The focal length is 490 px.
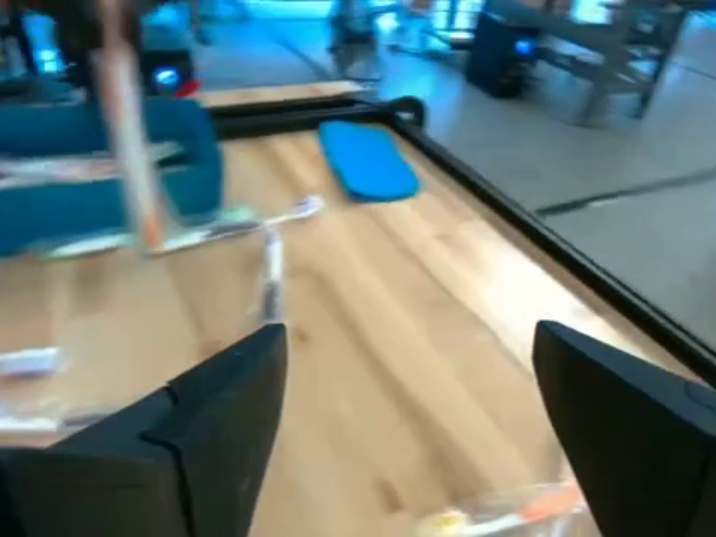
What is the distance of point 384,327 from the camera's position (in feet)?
1.316

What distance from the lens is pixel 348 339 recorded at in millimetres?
389

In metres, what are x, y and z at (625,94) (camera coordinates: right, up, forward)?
(1.858, 1.206, 3.275)

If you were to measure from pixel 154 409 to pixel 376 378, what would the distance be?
30.2 centimetres

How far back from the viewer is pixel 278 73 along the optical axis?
126.63 inches

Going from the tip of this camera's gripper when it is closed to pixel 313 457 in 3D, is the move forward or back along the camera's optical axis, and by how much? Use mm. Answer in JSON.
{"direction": "forward", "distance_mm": 199}

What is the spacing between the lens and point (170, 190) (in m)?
0.453

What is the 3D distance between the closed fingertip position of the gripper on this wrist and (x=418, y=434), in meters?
0.237

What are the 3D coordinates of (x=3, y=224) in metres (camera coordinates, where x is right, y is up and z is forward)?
(-0.295, 0.037, 0.413)

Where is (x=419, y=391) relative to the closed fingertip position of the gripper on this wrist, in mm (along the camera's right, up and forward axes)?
(30, -72, 244)

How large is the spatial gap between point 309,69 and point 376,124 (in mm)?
2866

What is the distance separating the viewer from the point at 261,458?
0.291ft

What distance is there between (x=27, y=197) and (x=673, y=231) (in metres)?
2.457

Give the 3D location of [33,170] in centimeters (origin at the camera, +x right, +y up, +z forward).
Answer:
(-32.2, 9.7, 49.0)

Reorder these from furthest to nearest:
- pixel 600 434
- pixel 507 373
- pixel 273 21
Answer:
pixel 273 21 > pixel 507 373 > pixel 600 434

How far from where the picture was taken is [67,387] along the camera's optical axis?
33.5 cm

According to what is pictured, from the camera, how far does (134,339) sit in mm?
372

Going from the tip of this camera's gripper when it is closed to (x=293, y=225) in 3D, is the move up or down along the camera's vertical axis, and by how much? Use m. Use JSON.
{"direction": "up", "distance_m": 0.062}

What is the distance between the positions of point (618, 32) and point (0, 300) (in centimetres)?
343.9

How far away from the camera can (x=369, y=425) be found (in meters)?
0.328

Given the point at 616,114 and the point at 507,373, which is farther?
the point at 616,114

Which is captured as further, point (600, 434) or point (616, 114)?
point (616, 114)

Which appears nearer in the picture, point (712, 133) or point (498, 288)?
point (498, 288)

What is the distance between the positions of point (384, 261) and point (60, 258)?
290 mm

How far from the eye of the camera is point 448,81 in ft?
11.686

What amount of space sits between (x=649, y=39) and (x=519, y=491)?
377.9 cm

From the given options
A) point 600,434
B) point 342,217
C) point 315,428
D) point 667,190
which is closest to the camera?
point 600,434
